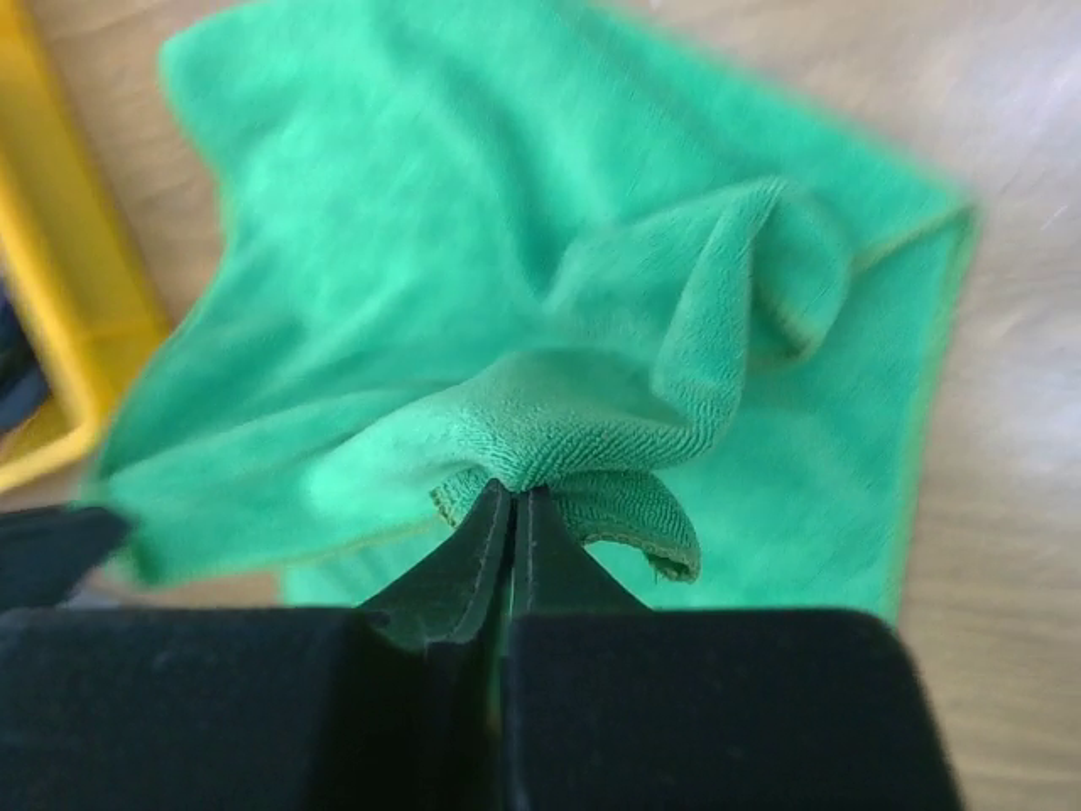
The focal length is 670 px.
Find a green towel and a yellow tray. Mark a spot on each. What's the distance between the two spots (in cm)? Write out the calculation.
Green towel: at (543, 249), depth ≈ 23.7 cm
Yellow tray: at (95, 325), depth ≈ 30.2 cm
Gap in the image plane ≈ 20.7 cm
Depth gap = 30.2 − 23.7 = 6.5 cm
Distance = √(gap in the image plane² + depth gap²) = √(20.7² + 6.5²) = 21.7 cm
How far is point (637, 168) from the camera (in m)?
0.215
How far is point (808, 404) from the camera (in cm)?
21.4
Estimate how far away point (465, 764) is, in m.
0.063
